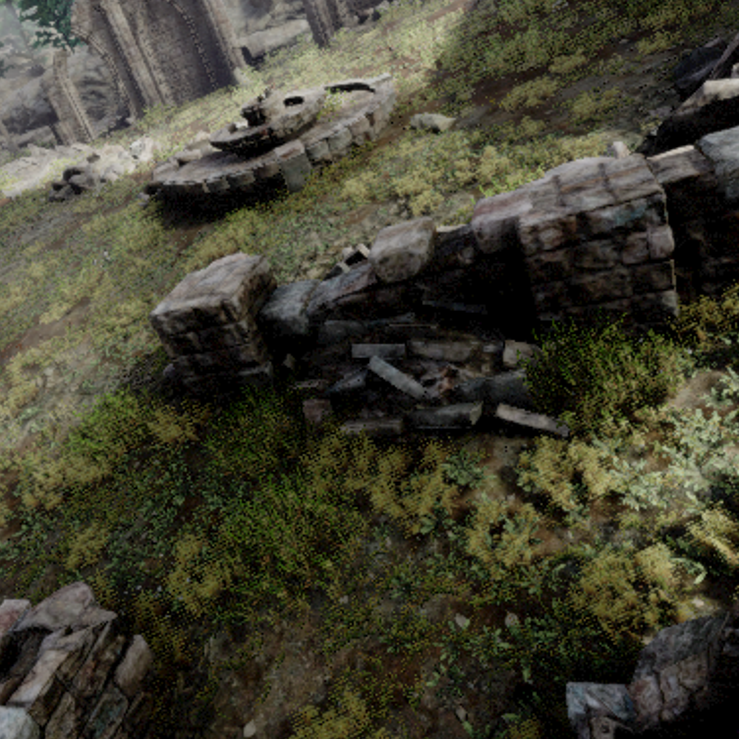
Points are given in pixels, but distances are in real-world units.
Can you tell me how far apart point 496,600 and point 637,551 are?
46.0 inches

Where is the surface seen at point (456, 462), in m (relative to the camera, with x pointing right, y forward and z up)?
(0.81, 6.40, -0.91)

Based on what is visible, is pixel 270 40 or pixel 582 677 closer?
pixel 582 677

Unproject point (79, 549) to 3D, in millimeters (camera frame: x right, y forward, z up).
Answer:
(-3487, 7205, -2147)

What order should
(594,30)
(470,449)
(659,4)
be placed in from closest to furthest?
(470,449), (659,4), (594,30)

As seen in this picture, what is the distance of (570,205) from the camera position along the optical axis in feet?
21.3

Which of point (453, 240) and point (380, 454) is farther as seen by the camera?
point (453, 240)

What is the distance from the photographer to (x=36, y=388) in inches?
420

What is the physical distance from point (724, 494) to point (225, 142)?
41.2 feet

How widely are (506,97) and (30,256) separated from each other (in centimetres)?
1285

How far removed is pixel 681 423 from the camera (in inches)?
235

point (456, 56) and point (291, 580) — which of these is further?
point (456, 56)

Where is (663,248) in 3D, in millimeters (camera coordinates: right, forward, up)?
(2722, 6342, 1160)

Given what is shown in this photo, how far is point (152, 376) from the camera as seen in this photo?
980 cm

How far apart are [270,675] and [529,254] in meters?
4.67

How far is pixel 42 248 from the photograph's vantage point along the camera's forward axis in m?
16.8

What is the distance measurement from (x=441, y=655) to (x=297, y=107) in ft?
42.4

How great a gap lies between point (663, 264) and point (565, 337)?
3.69 feet

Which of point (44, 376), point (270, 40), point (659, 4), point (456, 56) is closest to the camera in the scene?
point (44, 376)

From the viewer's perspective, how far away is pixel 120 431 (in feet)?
28.5

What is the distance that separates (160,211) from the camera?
15.4 metres

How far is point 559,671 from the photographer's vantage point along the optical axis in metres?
4.78

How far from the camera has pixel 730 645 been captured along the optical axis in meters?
3.46
